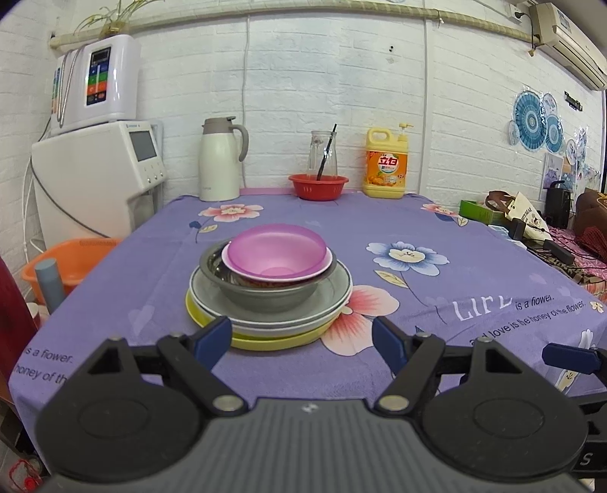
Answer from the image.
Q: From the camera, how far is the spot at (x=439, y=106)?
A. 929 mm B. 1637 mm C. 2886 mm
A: A. 929 mm
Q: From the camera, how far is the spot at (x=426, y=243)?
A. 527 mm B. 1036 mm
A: A. 527 mm
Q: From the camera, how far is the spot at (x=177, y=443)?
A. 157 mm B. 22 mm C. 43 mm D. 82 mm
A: C. 43 mm
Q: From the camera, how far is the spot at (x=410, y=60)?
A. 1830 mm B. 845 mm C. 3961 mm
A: B. 845 mm
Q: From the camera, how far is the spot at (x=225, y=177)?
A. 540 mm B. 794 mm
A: B. 794 mm
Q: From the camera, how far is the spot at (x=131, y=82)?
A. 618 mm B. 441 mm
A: A. 618 mm
